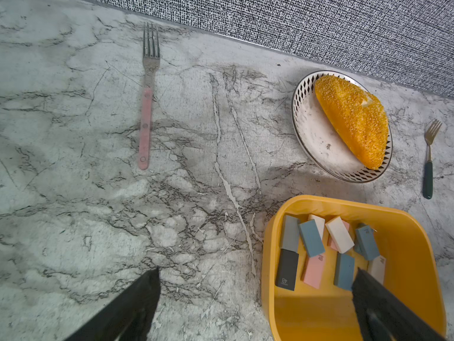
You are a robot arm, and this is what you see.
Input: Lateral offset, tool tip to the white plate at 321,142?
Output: right by 12.1cm
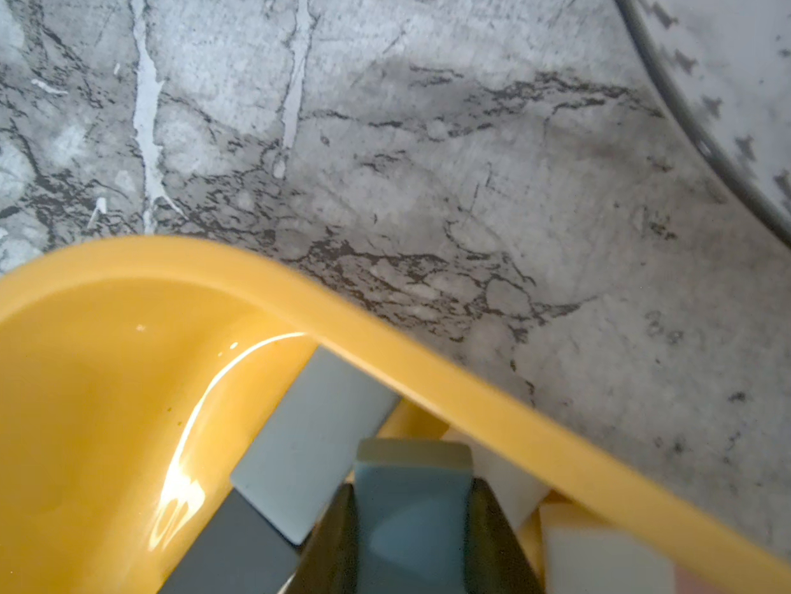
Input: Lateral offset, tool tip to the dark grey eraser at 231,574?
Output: left by 4.8cm
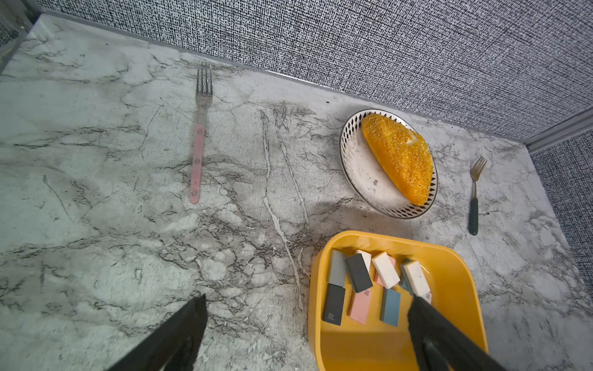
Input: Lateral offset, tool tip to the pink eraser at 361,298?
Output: right by 8.2cm
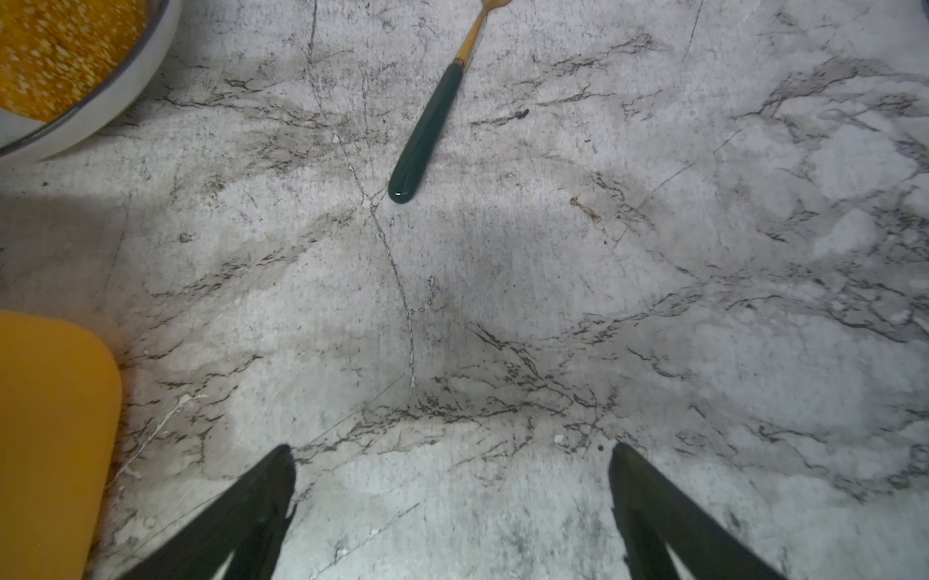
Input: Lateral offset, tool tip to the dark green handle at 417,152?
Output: left by 2.1cm
